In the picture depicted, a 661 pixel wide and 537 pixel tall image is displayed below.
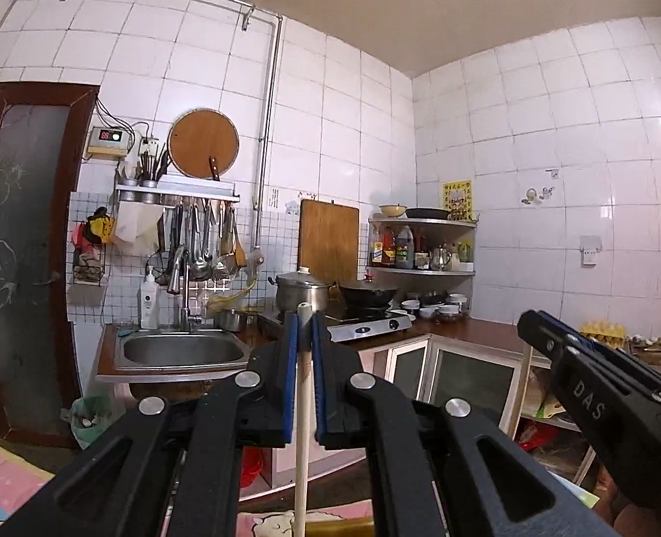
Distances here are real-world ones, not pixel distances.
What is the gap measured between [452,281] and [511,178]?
824 mm

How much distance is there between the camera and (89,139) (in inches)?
38.88

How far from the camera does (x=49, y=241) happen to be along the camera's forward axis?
946 millimetres

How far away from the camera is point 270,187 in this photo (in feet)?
5.24

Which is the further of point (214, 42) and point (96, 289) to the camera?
point (214, 42)

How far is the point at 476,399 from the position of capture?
4.376ft

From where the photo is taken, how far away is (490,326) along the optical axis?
5.588 feet

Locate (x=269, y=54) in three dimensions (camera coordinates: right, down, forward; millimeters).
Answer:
(-347, -1291, 1506)

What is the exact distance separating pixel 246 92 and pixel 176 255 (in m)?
1.01

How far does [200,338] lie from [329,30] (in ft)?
6.96

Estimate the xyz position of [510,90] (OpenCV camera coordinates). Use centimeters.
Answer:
(129.8, -119.8, 161.6)

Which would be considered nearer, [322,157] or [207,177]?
[207,177]

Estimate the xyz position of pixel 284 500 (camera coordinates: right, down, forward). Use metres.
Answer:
(-0.173, 1.040, 1.070)

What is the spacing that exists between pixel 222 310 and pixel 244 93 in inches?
45.99

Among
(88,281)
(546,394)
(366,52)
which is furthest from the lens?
(366,52)

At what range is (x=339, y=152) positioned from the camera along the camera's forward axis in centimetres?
187.3

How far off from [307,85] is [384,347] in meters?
1.59

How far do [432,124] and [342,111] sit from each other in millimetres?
832

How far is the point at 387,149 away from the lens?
2143 mm

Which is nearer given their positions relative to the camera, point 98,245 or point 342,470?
point 98,245

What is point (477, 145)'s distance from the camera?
1.90 meters

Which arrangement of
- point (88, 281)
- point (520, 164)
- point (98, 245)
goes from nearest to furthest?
point (88, 281) < point (98, 245) < point (520, 164)

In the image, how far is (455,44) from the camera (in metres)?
1.69
